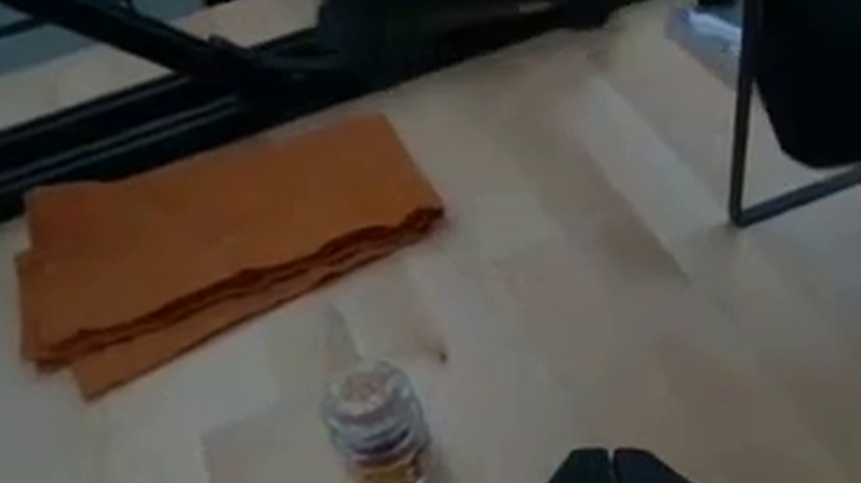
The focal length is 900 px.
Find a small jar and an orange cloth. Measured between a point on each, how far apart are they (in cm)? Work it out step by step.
Small jar: at (373, 420), depth ~ 36.9 cm
Orange cloth: at (176, 248), depth ~ 51.1 cm
Gap across the image ~ 16.1 cm
Depth gap = 51.1 - 36.9 = 14.2 cm
Total distance = sqrt(gap across the image**2 + depth gap**2) = sqrt(16.1**2 + 14.2**2) = 21.5 cm
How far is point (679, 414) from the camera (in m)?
0.418
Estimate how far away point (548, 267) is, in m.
0.489
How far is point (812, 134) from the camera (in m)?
0.226
